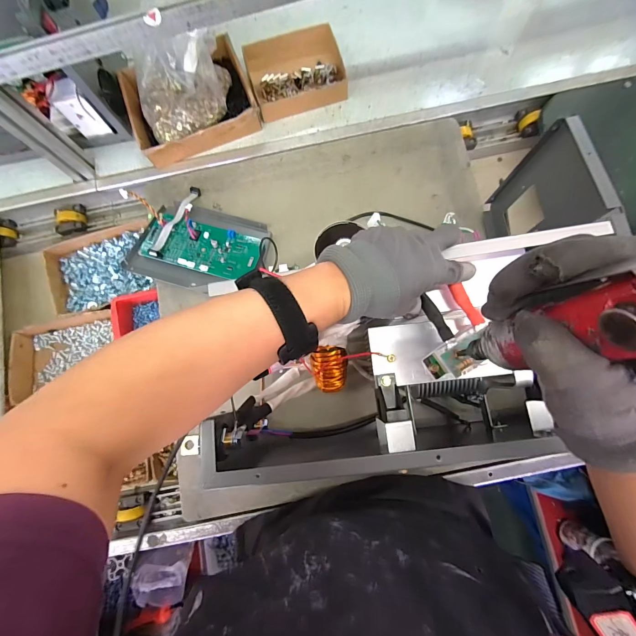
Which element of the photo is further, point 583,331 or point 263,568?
point 263,568

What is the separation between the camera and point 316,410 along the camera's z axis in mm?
549

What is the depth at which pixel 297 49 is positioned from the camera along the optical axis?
61.4 cm

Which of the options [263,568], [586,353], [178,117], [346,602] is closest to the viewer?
[586,353]

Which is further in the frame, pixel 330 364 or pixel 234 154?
pixel 234 154

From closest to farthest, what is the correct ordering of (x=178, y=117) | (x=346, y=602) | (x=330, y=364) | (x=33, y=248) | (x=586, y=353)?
(x=586, y=353) < (x=346, y=602) < (x=330, y=364) < (x=178, y=117) < (x=33, y=248)

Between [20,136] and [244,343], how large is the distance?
0.586 m

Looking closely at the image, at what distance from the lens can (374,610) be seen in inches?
7.07

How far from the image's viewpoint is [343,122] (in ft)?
2.027

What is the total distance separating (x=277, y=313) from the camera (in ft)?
0.739

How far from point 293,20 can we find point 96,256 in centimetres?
61.9

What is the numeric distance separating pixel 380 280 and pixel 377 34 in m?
0.660

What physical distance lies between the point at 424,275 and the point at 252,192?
42.7cm

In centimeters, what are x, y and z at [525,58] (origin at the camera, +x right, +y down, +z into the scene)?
(39.8, -49.8, 62.5)

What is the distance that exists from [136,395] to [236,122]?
555mm

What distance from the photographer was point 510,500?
3.623 ft

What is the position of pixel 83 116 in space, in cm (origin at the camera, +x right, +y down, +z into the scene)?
(-40.7, -35.0, 56.5)

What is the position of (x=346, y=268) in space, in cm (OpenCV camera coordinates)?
(2.3, -4.0, 26.3)

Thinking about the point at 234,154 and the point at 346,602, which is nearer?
the point at 346,602

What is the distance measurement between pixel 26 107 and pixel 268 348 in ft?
1.889

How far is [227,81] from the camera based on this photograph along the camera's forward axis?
1.933 feet

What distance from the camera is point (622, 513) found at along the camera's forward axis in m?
0.208

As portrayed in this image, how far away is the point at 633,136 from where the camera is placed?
576 mm
